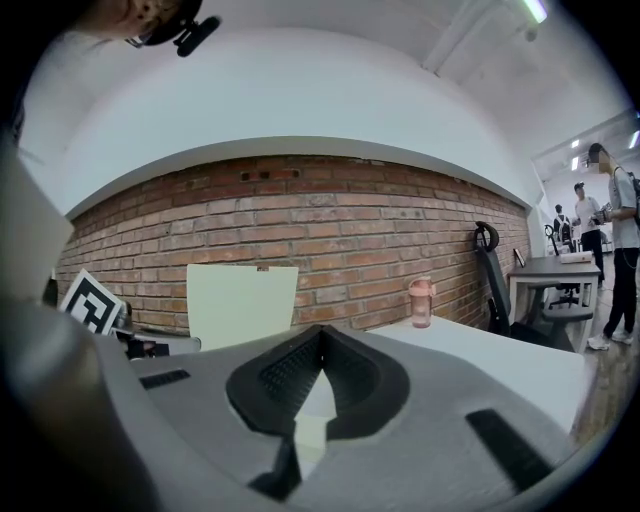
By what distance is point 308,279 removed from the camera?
0.508 meters

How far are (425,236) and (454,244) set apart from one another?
0.757ft

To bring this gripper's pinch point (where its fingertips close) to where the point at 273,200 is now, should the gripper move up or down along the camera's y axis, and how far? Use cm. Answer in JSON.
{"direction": "up", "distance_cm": 24.0}

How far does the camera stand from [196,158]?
1.287 ft

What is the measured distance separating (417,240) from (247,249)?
691 mm

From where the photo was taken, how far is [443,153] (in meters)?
0.527

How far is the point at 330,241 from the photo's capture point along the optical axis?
536 mm

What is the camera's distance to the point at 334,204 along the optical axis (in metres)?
0.554

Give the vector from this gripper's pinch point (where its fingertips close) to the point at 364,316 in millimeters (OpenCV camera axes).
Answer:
(163, 190, 421)

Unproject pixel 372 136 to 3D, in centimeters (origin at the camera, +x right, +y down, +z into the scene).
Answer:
(18.0, -42.1, 45.5)

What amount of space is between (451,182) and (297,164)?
2.947ft

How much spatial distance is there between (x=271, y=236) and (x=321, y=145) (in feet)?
1.205

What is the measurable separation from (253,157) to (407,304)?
0.875 metres

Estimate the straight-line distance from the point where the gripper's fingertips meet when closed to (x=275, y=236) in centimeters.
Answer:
44.1

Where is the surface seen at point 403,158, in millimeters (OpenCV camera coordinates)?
(348, -404, 544)

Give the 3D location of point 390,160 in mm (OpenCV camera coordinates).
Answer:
(295, -400, 567)

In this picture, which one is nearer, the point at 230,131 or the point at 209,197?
the point at 230,131

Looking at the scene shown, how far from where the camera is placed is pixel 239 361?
5.5cm

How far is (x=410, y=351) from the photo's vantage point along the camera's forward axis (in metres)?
0.064

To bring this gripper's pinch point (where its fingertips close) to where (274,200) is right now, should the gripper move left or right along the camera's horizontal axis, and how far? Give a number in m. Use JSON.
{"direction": "left", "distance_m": 0.170}

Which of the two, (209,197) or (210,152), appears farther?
(209,197)

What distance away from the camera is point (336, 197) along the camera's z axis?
55.8 cm

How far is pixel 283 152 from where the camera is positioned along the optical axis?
480 mm

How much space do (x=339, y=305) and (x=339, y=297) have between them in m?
0.029

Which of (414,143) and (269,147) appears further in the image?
(414,143)
